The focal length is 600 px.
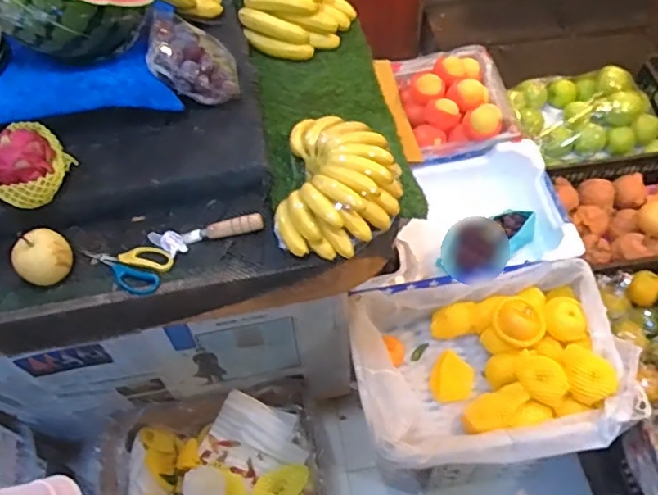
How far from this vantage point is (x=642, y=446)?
1.248m

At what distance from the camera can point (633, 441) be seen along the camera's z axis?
1.273 metres

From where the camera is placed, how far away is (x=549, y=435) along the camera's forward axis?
1.144 meters

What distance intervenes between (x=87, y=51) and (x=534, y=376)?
100.0 centimetres

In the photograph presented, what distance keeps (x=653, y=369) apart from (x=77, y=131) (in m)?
1.261

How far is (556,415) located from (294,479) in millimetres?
611

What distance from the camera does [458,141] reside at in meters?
1.573

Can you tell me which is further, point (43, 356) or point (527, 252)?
point (527, 252)

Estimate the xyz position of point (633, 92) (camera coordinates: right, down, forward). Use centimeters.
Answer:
(88.7, -45.1, 174.0)

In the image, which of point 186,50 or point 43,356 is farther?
point 43,356

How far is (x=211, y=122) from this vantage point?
0.959 meters

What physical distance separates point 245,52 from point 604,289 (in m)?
0.976

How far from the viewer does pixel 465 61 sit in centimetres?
169.5

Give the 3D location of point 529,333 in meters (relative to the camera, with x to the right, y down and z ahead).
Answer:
(0.421, 0.180, 1.258)

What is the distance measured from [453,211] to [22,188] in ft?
3.408

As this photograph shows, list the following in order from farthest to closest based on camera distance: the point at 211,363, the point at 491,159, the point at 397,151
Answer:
1. the point at 491,159
2. the point at 211,363
3. the point at 397,151

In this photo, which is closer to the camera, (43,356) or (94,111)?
(94,111)

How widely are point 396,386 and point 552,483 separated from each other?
2.003 ft

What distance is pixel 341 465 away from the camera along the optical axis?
5.337ft

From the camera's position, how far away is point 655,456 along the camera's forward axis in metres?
1.214

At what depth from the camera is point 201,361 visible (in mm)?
1351

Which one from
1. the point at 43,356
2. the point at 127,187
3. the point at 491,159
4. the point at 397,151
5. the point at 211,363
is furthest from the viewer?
the point at 491,159

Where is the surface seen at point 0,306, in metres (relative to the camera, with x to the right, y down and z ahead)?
(-0.492, 0.089, 0.895)
